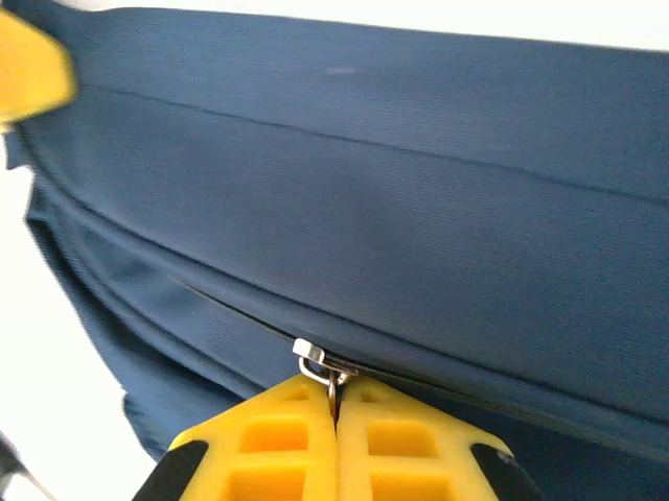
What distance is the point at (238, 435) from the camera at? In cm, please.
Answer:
6.6 centimetres
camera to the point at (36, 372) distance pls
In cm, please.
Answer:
26.1 centimetres
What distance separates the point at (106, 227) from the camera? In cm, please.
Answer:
13.5 centimetres
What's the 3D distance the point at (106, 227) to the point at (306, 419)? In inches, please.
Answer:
4.0 inches
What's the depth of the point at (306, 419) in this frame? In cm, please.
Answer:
7.1 centimetres
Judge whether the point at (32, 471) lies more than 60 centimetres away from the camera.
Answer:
No
